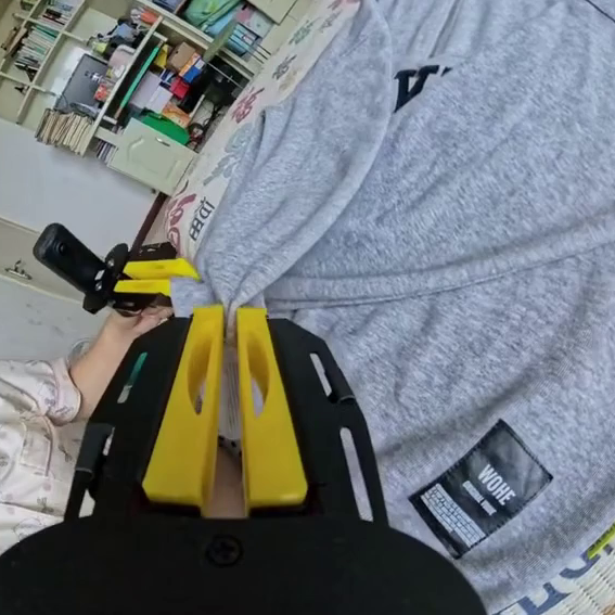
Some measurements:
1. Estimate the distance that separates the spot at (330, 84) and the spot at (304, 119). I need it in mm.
Roughly 110 millimeters.
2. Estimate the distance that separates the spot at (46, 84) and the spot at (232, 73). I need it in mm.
Roughly 2319 millimeters.
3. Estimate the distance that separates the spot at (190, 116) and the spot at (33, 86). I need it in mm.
Roughly 2069 millimeters.
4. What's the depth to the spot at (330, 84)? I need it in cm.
Roughly 60.8 centimeters.
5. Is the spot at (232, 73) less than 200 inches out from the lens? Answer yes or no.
Yes.
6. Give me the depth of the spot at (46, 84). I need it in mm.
Roughly 2175 millimeters.
